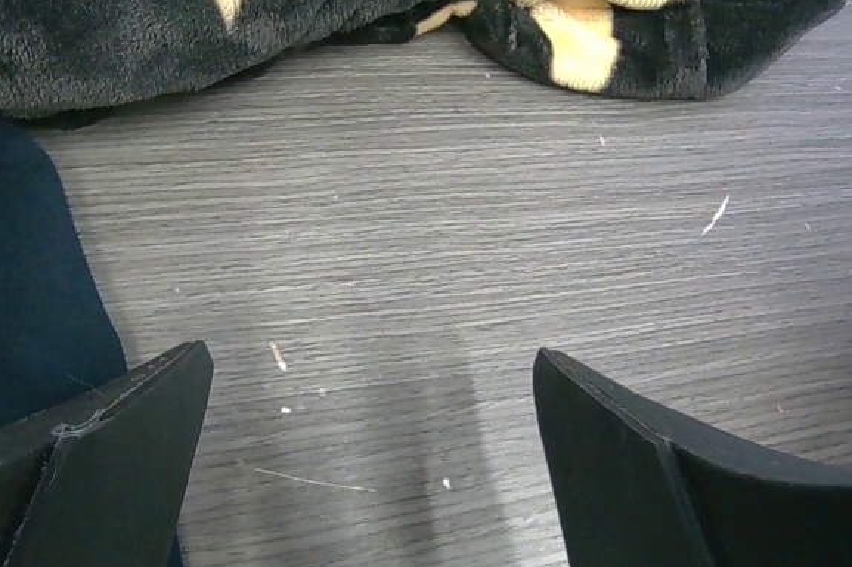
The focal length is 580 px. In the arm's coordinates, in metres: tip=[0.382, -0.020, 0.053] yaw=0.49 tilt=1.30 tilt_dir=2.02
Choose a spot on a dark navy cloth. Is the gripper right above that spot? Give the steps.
Dark navy cloth: at (11, 331)
Where the gripper would land: (354, 397)
Error right in the image ≈ -0.098 m
Error up in the image ≈ 0.008 m
Image right, in the arm's axes = (cos(yaw), sin(yaw)) = (cos(0.49), sin(0.49)) = (0.882, 0.471)
Image up, in the arm's axes = (-sin(yaw), cos(yaw)) = (-0.471, 0.882)
Move = error right * image right + error up * image up = -0.098 * (0.882, 0.471) + 0.008 * (-0.471, 0.882) = (-0.090, -0.039) m
Target = tip + move = (0.382, -0.020) + (-0.090, -0.039) = (0.292, -0.059) m
Distance to move = sqrt((-0.090)^2 + (-0.039)^2) = 0.098 m
Lined up (within 0.02 m)? 0.098 >= 0.02, so no
